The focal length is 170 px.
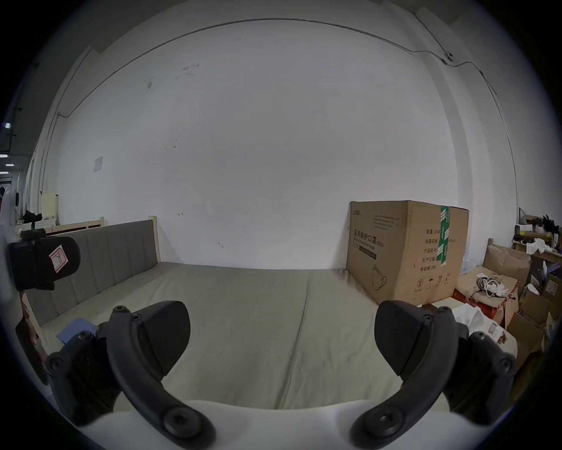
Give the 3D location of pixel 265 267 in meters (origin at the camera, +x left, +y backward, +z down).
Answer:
(0.112, -1.150, 0.301)

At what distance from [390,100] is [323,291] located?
1.600 metres

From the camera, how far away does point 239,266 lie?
1.148 meters

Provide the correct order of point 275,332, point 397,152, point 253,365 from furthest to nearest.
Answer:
point 397,152
point 275,332
point 253,365

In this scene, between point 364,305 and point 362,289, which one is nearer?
point 364,305

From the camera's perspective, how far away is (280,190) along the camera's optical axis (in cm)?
108.9

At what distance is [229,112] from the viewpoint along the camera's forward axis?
3.335ft

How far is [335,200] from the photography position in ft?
3.582

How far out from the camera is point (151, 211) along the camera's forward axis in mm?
1088

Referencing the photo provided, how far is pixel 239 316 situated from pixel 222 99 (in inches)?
56.38

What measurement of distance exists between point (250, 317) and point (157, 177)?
124.0 cm

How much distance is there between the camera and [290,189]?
42.83 inches

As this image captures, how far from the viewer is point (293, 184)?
1.083 m

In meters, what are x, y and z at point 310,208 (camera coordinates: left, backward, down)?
(-0.200, -1.102, -0.114)

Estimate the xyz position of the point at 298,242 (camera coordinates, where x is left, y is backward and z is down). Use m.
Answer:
(-0.120, -1.129, 0.116)

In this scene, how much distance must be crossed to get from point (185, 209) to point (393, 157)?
5.344 ft

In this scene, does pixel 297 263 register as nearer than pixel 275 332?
No

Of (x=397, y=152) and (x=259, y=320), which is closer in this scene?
(x=259, y=320)

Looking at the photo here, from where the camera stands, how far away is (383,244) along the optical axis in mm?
682

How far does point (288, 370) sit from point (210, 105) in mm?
1594

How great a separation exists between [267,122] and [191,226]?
927 millimetres

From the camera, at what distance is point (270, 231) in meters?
1.121

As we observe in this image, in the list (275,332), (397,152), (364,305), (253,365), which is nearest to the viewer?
(253,365)
